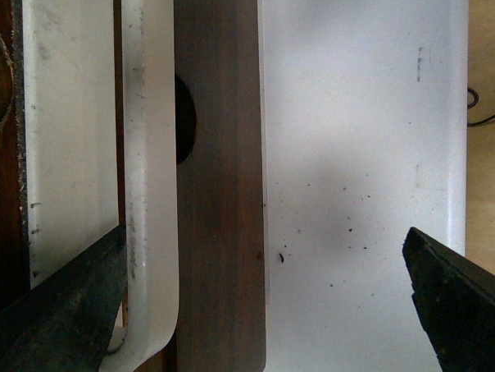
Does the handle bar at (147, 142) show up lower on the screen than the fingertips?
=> no
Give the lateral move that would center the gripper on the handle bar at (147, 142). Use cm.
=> left by 2.9 centimeters
